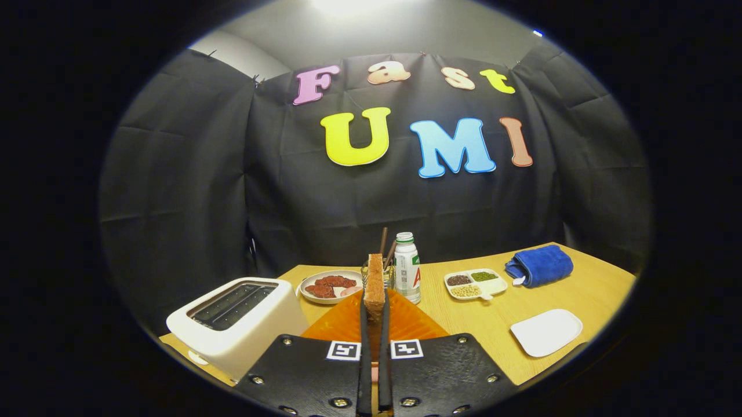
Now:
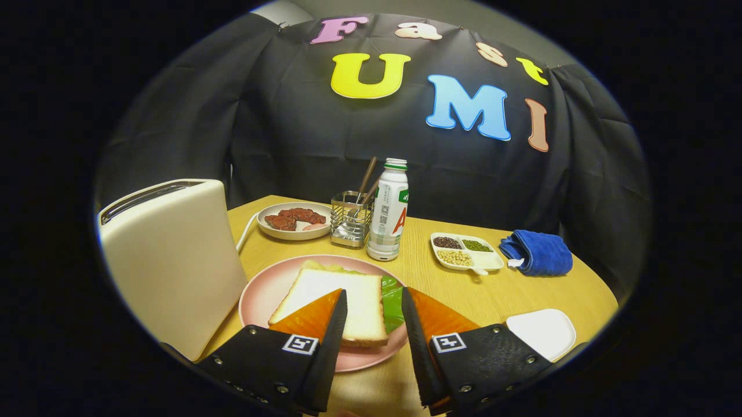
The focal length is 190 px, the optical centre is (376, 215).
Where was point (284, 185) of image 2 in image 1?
[308, 253]
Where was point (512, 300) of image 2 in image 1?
[517, 311]
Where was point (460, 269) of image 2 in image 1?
[471, 299]
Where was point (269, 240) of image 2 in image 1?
[316, 306]
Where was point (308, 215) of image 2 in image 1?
[340, 281]
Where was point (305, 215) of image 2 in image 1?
[338, 282]
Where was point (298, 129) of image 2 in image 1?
[309, 201]
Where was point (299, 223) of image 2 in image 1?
[336, 289]
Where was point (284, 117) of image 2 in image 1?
[293, 191]
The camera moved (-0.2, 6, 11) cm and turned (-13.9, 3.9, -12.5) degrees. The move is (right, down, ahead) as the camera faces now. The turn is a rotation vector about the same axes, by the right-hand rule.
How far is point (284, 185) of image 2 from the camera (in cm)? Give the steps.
Match in image 1: (308, 253)
Lens distortion: too large to triangulate
Estimated depth: about 69.3 cm
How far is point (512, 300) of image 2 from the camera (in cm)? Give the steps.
Match in image 1: (517, 311)
Lens distortion: too large to triangulate
Estimated depth: about 22.9 cm
